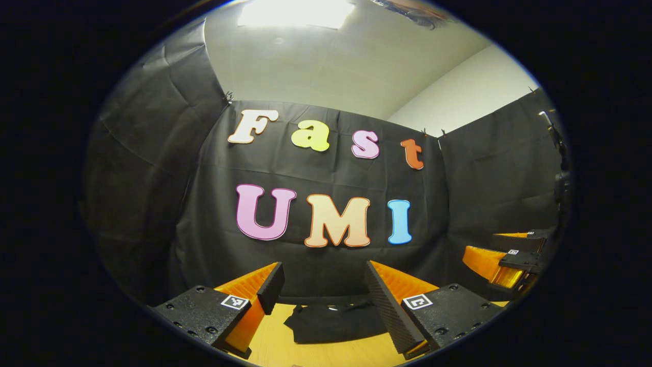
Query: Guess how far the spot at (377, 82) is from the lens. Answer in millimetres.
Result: The spot at (377, 82) lies at roughly 1924 mm from the camera.
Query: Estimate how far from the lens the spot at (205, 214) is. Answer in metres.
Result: The spot at (205, 214) has a depth from the camera of 0.629 m.
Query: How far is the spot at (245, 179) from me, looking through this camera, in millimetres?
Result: The depth of the spot at (245, 179) is 723 mm.
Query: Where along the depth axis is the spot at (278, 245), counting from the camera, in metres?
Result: From where the picture was taken, the spot at (278, 245) is about 0.686 m away.
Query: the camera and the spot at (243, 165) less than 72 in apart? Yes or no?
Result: Yes
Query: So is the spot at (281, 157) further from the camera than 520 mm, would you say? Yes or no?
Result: Yes
